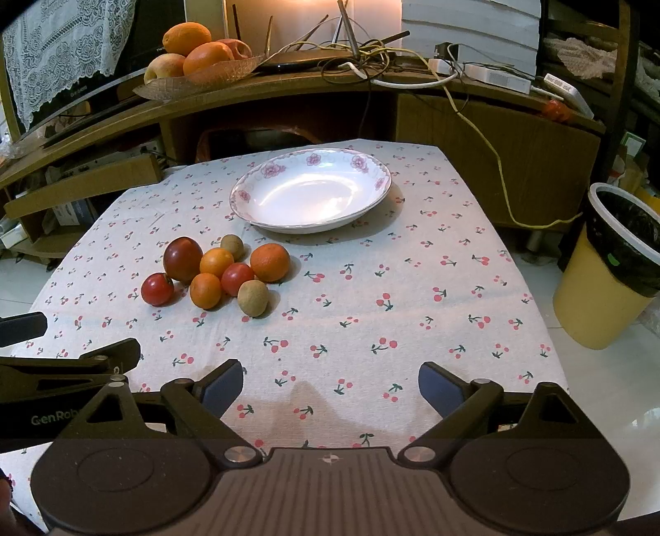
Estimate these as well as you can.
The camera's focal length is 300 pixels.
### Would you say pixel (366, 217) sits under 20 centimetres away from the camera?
No

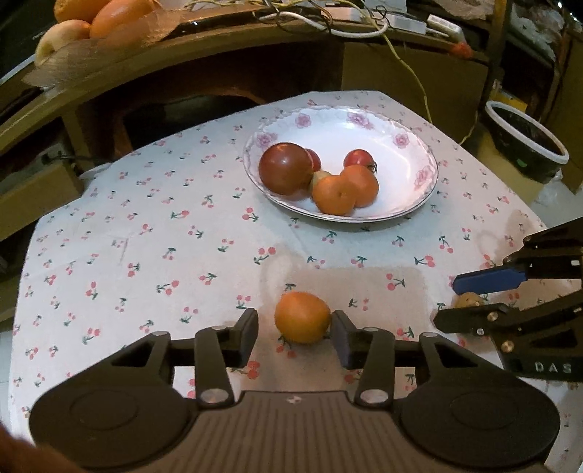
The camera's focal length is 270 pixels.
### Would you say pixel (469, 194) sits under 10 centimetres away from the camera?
No

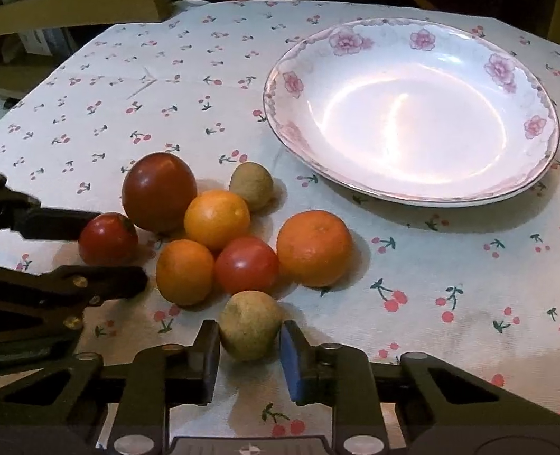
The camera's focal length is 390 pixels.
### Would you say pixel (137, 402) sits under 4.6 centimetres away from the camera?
No

